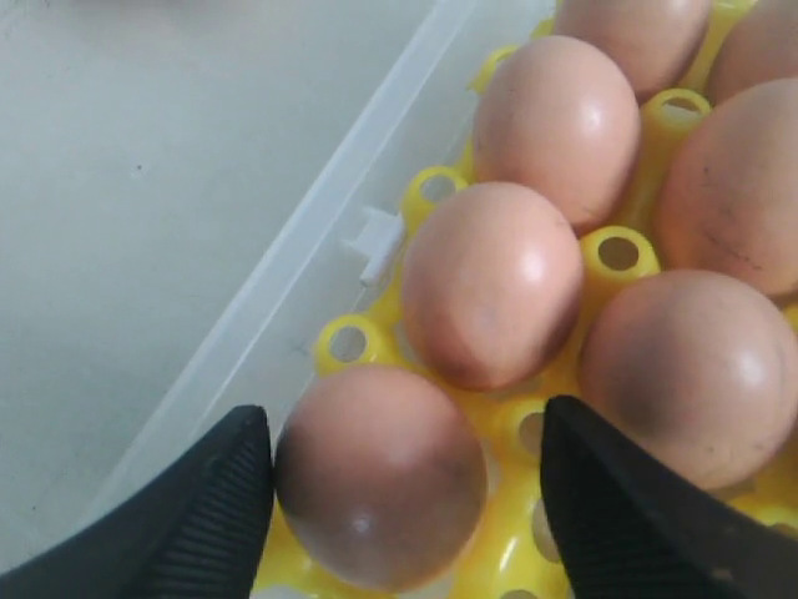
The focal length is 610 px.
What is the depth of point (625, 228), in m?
0.151
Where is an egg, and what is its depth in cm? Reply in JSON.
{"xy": [380, 473], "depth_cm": 11.0}
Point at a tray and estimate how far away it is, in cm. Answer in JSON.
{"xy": [343, 343], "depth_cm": 15.7}
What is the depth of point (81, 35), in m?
0.274
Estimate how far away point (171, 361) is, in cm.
19.8
